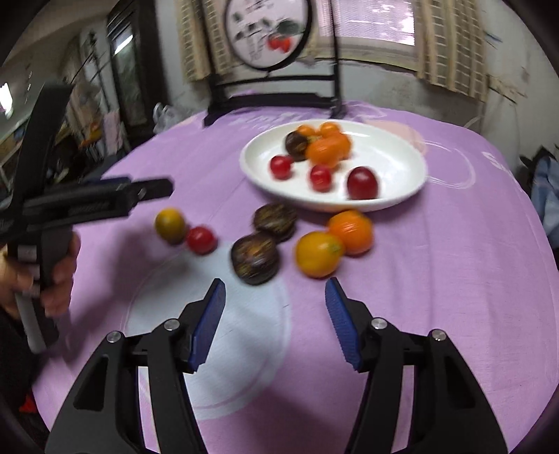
In this image, the depth of the yellow-orange fruit at (318, 254) is roughly 15.9 cm.
In this image, the depth of the orange at (351, 227) is roughly 17.5 cm.
In this image, the depth of the plate at (394, 150) is roughly 28.4 cm.
In reality, the yellow-orange fruit at (318, 254) is 3.7 cm wide.
